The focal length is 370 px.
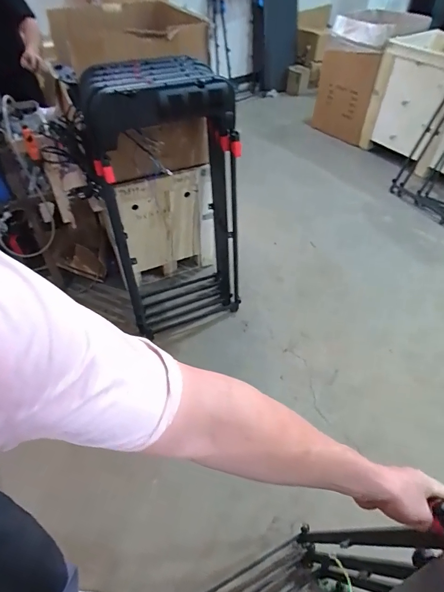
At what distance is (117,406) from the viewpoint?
11.40 inches

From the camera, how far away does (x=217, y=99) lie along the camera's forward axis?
1.224m

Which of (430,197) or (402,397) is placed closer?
(402,397)

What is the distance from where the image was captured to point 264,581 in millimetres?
1134

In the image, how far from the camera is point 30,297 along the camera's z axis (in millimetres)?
246

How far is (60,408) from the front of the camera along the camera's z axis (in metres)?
0.266

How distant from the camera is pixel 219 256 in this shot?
6.218 ft

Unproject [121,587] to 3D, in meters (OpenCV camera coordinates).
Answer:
(-0.304, 0.882, 1.119)

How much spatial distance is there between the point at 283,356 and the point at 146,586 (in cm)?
101.1

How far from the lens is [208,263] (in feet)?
7.006

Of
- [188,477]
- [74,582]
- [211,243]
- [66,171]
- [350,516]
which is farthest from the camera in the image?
[211,243]

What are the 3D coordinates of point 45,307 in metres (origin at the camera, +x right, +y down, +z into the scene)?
(-0.121, 0.008, 0.254)

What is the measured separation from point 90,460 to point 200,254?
1.205 m

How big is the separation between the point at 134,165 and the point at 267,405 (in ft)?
4.880

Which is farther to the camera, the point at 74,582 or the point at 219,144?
the point at 219,144

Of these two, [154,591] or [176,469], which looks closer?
[154,591]

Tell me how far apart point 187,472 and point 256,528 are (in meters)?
0.297

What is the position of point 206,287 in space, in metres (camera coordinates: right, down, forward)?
(-0.082, -0.043, 1.954)

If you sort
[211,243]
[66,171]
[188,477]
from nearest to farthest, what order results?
[188,477]
[66,171]
[211,243]

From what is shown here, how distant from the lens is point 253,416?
37.9cm

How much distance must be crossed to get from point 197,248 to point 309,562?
4.870 feet

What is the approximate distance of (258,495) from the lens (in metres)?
1.292

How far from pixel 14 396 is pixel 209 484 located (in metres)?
1.250
